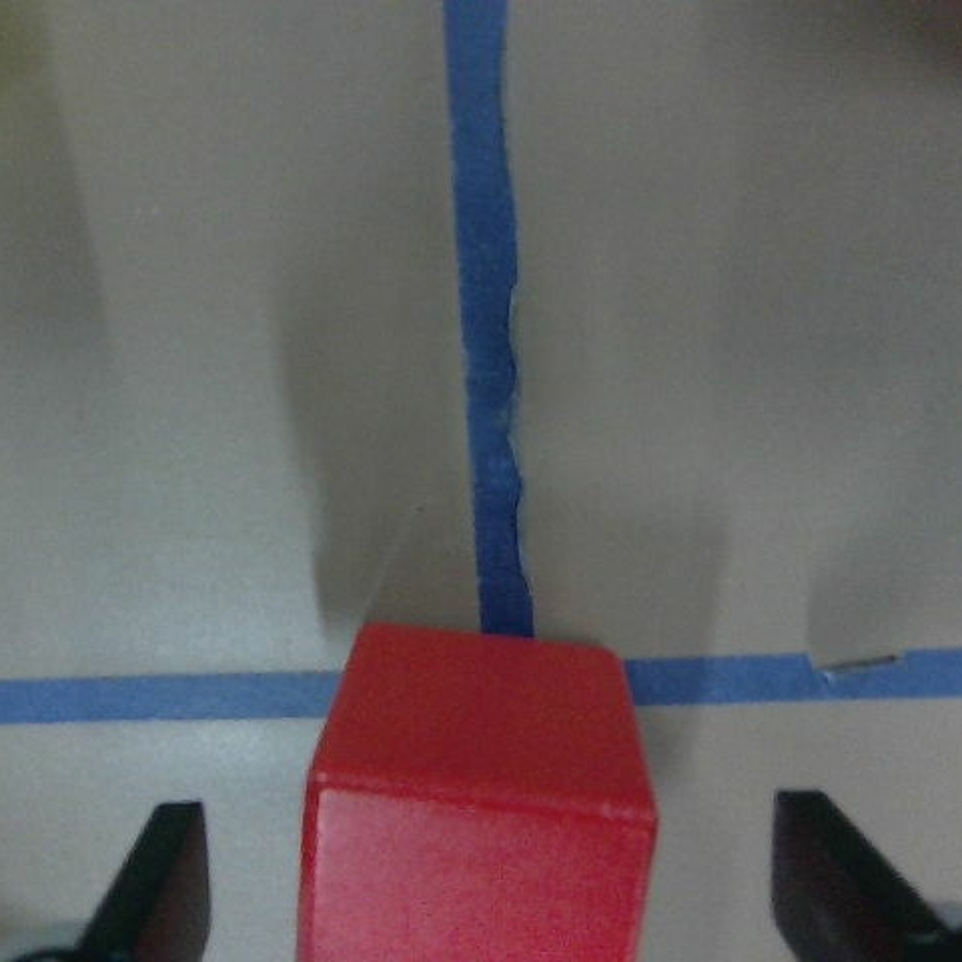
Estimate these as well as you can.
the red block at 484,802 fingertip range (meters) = 0.034
